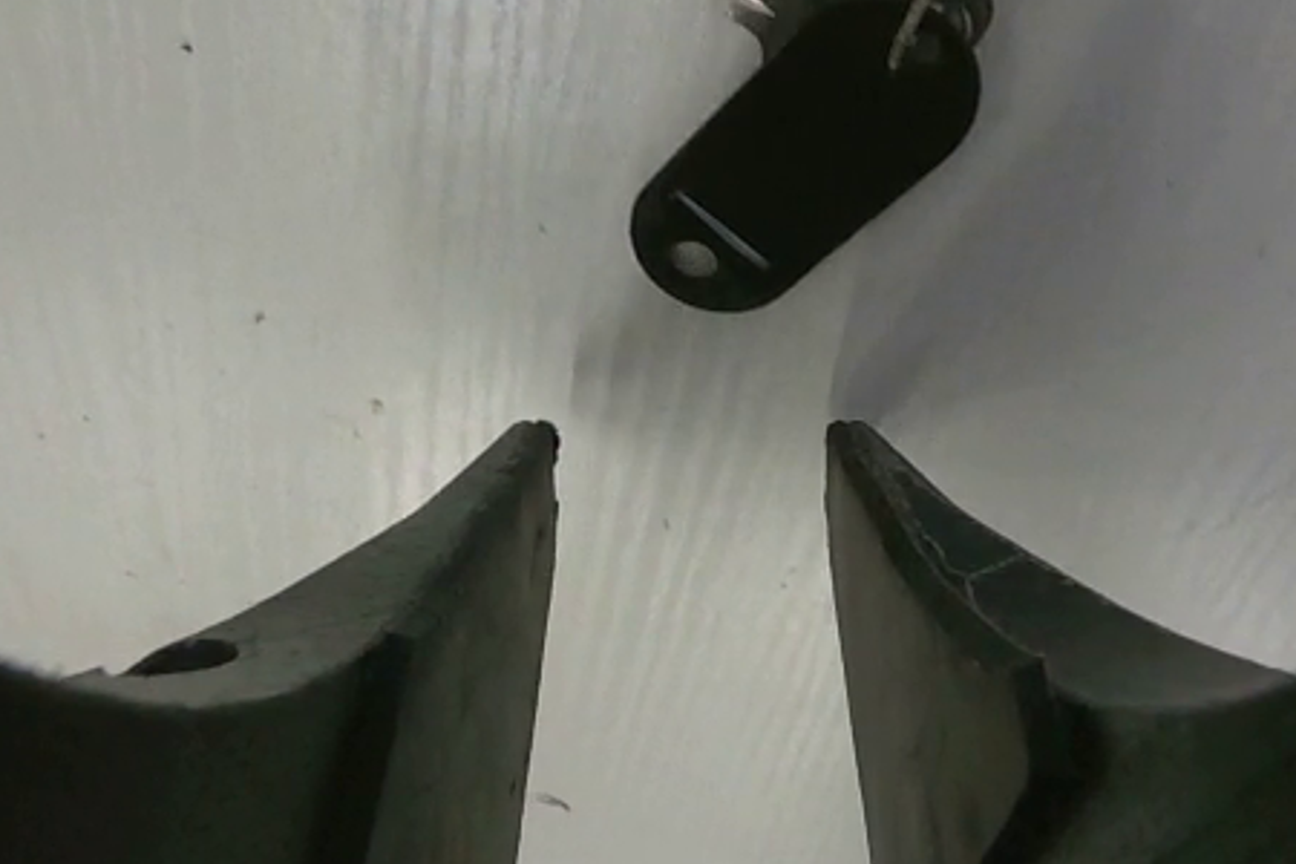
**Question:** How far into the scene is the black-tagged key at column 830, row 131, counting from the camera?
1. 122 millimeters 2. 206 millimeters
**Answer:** 1. 122 millimeters

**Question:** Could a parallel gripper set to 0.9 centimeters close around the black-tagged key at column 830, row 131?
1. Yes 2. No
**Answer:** 2. No

